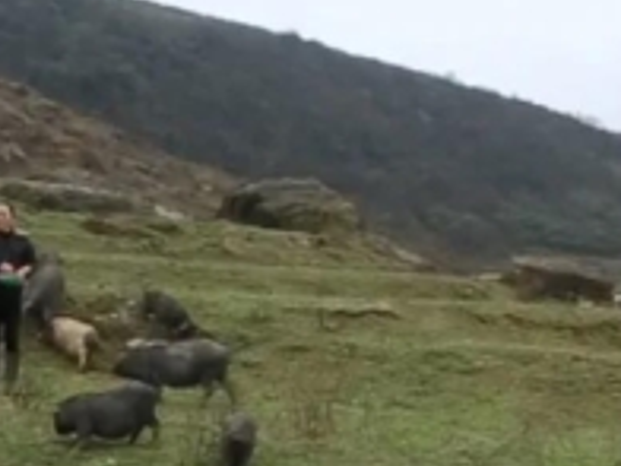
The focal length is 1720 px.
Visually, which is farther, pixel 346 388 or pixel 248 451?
pixel 346 388

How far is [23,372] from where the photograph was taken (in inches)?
697

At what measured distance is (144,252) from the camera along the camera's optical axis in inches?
1137

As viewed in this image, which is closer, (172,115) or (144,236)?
(144,236)

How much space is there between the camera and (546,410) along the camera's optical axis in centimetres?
1808

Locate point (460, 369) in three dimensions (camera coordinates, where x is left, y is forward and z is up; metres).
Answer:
(-1.69, 19.71, -1.55)

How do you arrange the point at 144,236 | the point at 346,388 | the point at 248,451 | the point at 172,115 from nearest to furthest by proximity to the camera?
the point at 248,451 → the point at 346,388 → the point at 144,236 → the point at 172,115

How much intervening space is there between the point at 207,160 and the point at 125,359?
55.1 m

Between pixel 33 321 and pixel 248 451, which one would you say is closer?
pixel 248 451

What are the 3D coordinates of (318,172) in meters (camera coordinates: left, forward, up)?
(-0.31, 76.40, 2.63)

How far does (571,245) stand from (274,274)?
162 ft

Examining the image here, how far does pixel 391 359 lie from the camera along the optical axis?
19.9 meters

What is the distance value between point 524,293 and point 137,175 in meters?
24.0

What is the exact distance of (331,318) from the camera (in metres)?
22.4

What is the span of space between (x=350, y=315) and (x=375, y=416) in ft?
21.4

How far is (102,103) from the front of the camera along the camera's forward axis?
74422 mm

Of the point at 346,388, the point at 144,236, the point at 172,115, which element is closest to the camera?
the point at 346,388

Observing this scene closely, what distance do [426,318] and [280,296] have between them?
83.5 inches

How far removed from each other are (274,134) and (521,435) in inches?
2535

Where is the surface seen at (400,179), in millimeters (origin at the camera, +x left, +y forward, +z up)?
(-4011, 78665, 2396)

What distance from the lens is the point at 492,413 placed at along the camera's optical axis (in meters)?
17.5

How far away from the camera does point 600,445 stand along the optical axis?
1514cm

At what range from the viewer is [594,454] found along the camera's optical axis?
1417 cm
